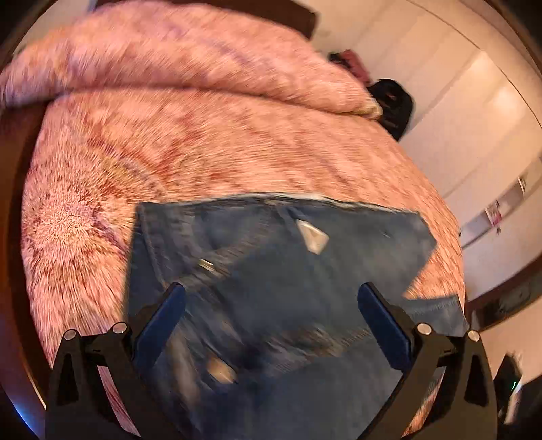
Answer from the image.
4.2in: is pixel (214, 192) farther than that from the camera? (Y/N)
Y.
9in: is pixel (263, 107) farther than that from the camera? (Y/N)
Y.
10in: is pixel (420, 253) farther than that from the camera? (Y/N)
Y.
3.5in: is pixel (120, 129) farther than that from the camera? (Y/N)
Y.
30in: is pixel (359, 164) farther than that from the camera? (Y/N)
N.
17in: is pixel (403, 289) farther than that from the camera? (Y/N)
N.
